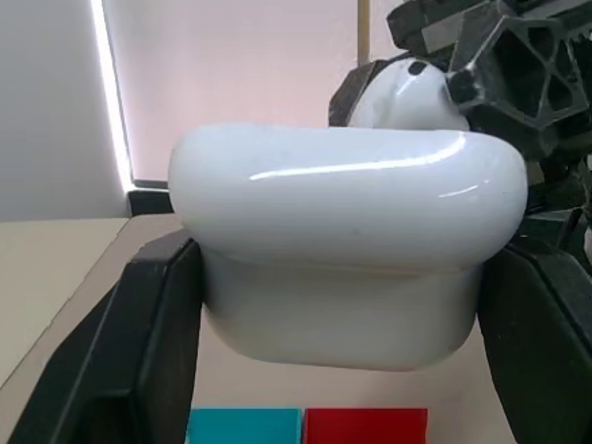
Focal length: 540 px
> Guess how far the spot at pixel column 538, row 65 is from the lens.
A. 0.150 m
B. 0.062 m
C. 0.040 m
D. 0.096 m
D
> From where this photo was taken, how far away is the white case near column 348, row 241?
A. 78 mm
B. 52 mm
A
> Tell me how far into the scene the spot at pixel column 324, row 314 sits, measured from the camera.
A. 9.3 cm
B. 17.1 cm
A
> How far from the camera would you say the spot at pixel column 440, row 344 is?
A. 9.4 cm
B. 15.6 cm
A
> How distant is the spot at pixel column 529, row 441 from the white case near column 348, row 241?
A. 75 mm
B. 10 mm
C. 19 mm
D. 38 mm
D
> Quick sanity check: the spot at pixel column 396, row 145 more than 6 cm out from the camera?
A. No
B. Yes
B
